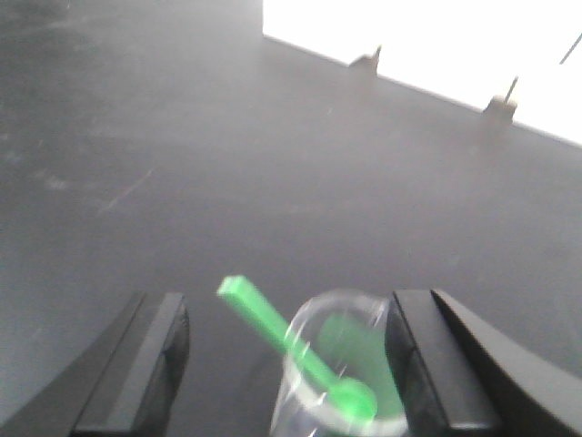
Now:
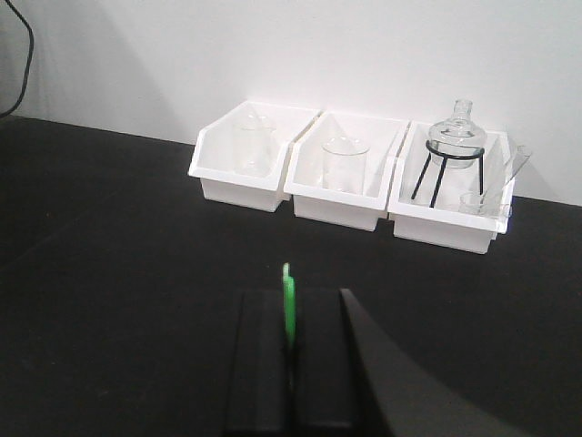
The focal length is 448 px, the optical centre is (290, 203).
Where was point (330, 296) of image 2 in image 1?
on the gripper
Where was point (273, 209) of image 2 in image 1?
[348, 63]
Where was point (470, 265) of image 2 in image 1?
out of view
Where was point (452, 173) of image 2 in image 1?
out of view
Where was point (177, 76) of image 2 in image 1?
out of view
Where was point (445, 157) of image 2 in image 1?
out of view
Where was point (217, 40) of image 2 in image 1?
out of view
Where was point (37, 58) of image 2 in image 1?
out of view
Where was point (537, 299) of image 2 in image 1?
out of view
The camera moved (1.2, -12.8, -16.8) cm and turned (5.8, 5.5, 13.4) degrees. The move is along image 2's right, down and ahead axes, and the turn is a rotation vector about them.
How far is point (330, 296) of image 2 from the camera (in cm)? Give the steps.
In image 1: it moves with the camera, so can't triangulate
Depth by eye: about 11.7 cm
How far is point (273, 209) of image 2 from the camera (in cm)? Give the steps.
In image 1: (348, 63)
Lens distortion: small
Without the rotation = (348, 63) rotated by (-5.8, -5.5, -13.4) degrees = (276, 107)
Disparity in y = 107 - 209 = -102 px
Pixels from centre = 107 - 203 = -96 px
Depth = (focal length * move down - pixels from centre * move ahead) / disparity = (448 * (-12.8) - (-96) * (-16.8)) / (-102) = (-5734.4 - 1612.8) / (-102) = -7347.2 / (-102) = 72.0 cm
